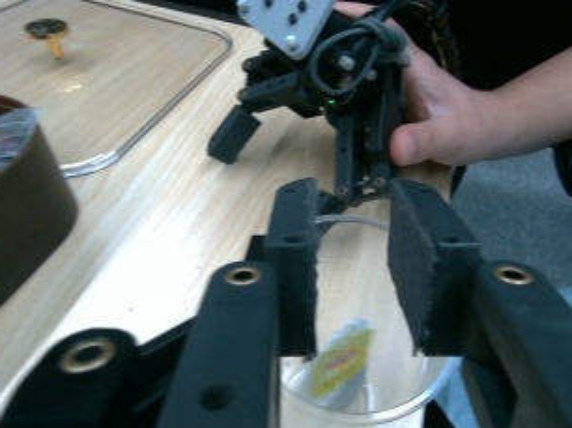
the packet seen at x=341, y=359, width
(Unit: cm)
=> 2.7 centimeters
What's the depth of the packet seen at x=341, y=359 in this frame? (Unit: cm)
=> 20.5 centimeters
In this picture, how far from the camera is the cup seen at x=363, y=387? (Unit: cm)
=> 19.9 centimeters
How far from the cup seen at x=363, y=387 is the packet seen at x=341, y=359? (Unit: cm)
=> 1.7 centimeters
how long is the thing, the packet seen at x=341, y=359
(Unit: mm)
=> 50 millimeters
